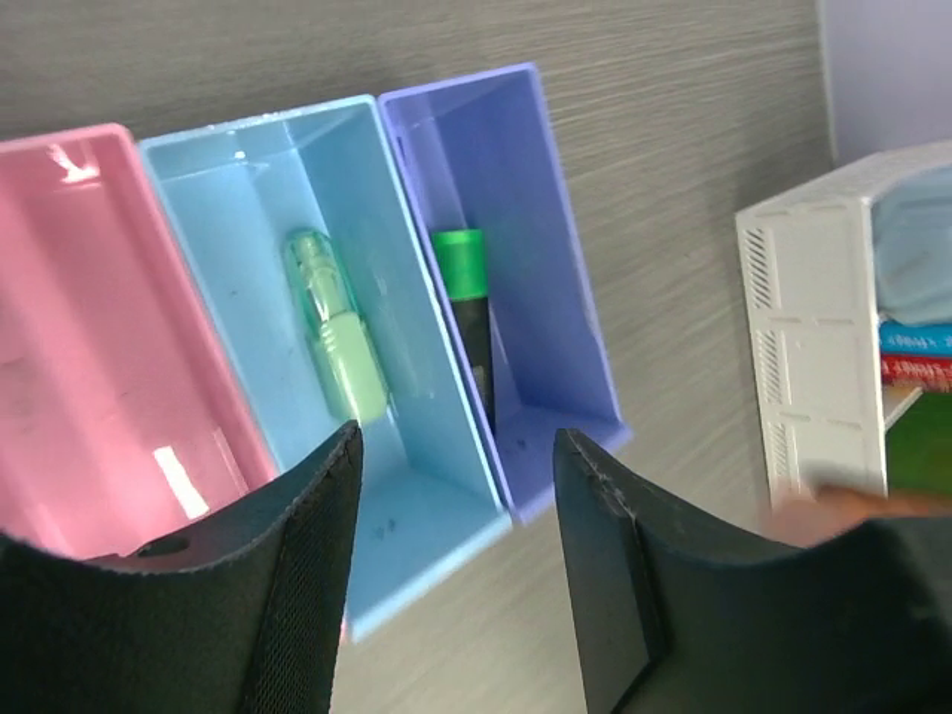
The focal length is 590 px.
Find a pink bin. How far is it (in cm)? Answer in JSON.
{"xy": [130, 438], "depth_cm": 21.7}
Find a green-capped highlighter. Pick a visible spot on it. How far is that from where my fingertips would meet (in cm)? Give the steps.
Where the fingertips would meet: pixel (464, 432), depth ≈ 14.9 cm
Green-capped highlighter: pixel (338, 341), depth ≈ 24.7 cm
Forward = object depth - fingertip depth = 24.7 - 14.9 = 9.8 cm
Right of the fingertips ≈ -5.5 cm
Down from the fingertips ≈ -2.6 cm
Straight-line distance = √(forward² + right² + down²) = √(9.8² + (-5.5)² + (-2.6)²) = 11.5 cm
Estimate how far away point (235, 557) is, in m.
0.068
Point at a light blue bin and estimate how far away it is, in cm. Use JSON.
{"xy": [246, 182], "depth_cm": 23.2}
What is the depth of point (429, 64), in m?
0.278
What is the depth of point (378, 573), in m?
0.219
